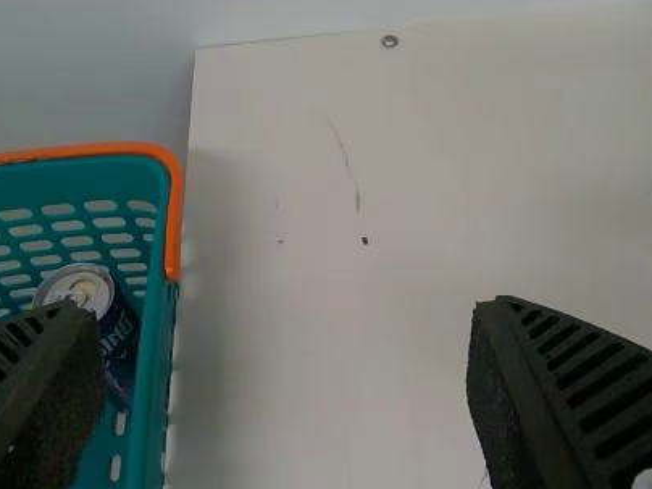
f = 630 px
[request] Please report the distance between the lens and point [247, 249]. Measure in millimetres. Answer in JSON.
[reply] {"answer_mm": 435}
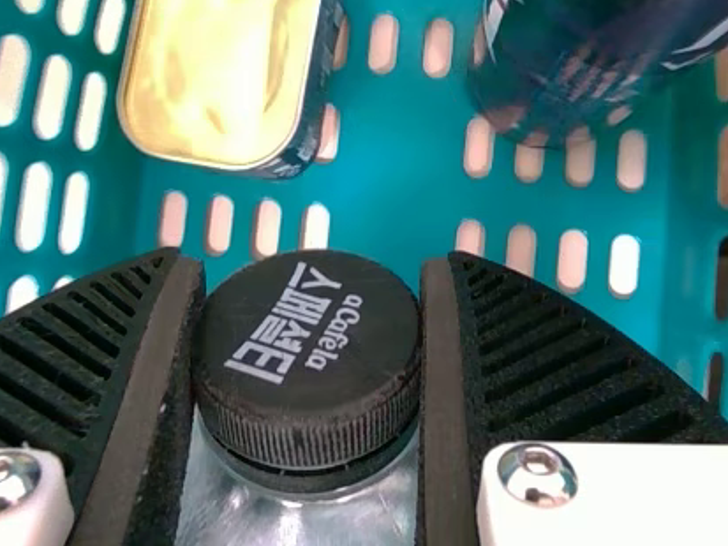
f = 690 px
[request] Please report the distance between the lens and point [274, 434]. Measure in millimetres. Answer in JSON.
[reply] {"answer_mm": 103}
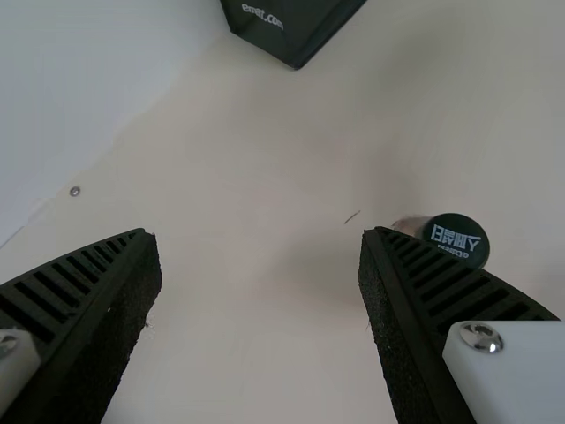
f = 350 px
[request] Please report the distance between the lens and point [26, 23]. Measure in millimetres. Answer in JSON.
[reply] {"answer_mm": 322}
